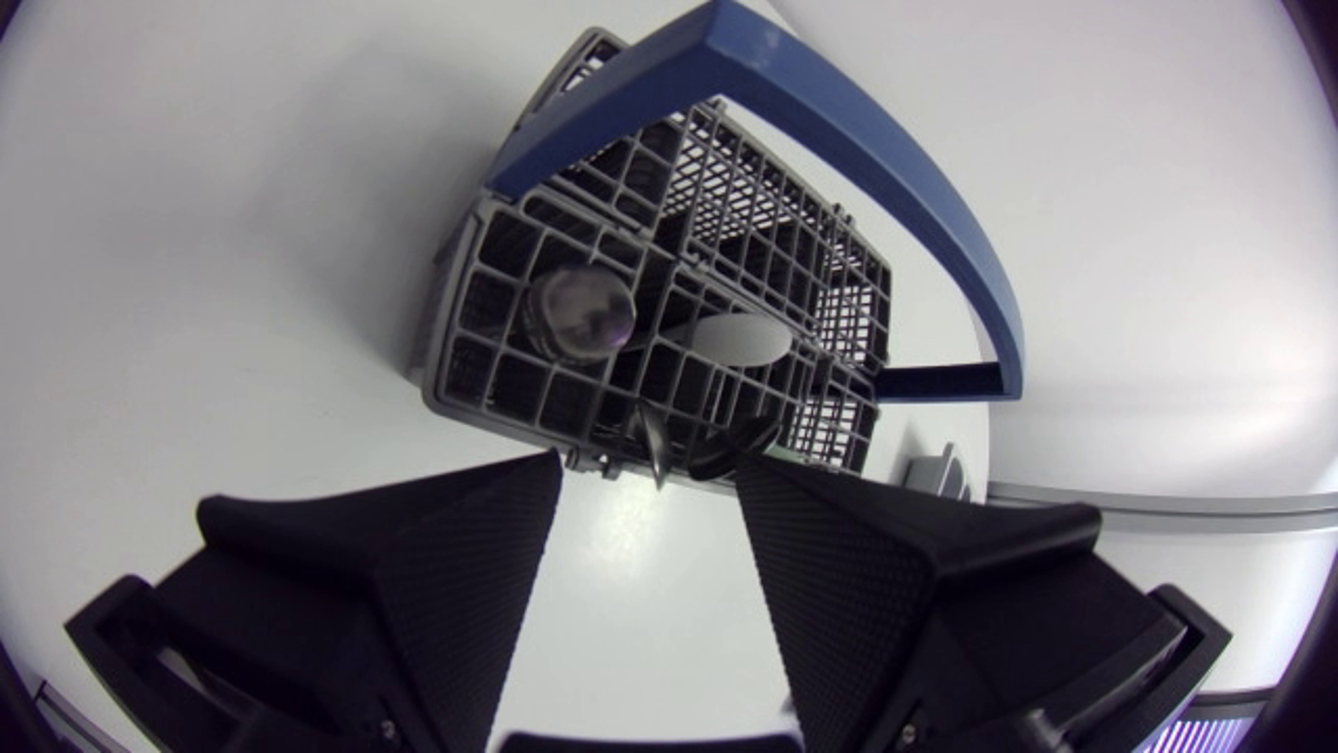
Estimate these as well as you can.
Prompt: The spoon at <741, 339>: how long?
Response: Maybe 4 centimeters.

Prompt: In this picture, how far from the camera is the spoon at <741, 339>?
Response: Around 15 centimeters.

